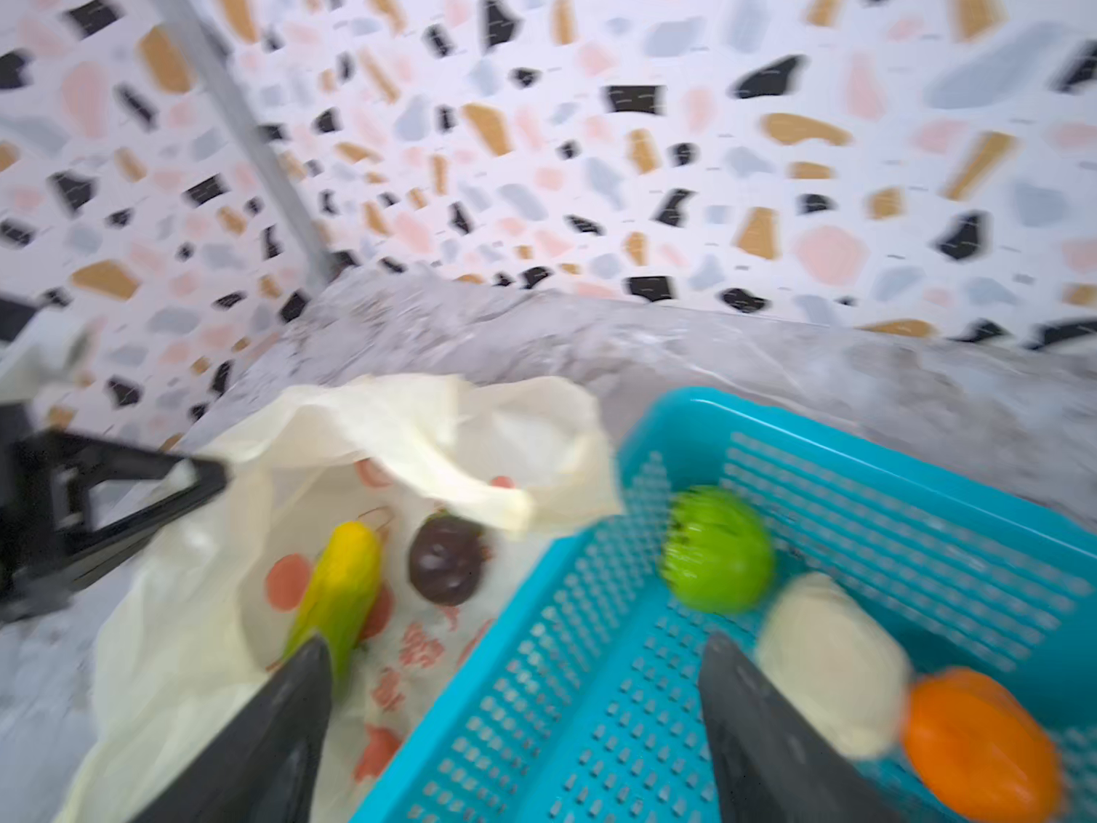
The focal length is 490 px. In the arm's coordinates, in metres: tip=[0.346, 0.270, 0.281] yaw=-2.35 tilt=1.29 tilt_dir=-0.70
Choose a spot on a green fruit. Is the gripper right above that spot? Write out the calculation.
Green fruit: pixel (718, 552)
Going straight down, the gripper lands: below the picture
Error right in the picture ≈ 0.077 m
Error up in the picture ≈ 0.111 m
Picture right, in the arm's axes = (cos(yaw), sin(yaw)) = (cos(-2.35), sin(-2.35)) = (-0.703, -0.711)
Picture up, in the arm's axes = (-sin(yaw), cos(yaw)) = (0.711, -0.703)
Move = error right · picture right + error up · picture up = 0.077 · (-0.703, -0.711) + 0.111 · (0.711, -0.703) = (0.025, -0.133) m
New position = tip + move = (0.346, 0.270) + (0.025, -0.133) = (0.371, 0.137) m
Distance to move = √(0.025² + (-0.133)²) = 0.135 m
Lined up (within 0.02 m)? 0.135 ≥ 0.02, so no
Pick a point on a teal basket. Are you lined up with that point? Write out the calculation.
Teal basket: pixel (563, 733)
Going straight down, the gripper lands: below the picture
Error right in the picture ≈ -0.035 m
Error up in the picture ≈ 0.044 m
Picture right, in the arm's axes = (cos(yaw), sin(yaw)) = (cos(-2.35), sin(-2.35)) = (-0.703, -0.711)
Picture up, in the arm's axes = (-sin(yaw), cos(yaw)) = (0.711, -0.703)
Move = error right · picture right + error up · picture up = -0.035 · (-0.703, -0.711) + 0.044 · (0.711, -0.703) = (0.056, -0.006) m
New position = tip + move = (0.346, 0.270) + (0.056, -0.006) = (0.402, 0.264) m
Distance to move = √(0.056² + (-0.006)²) = 0.056 m
Lined up (within 0.02 m)? 0.056 ≥ 0.02, so no
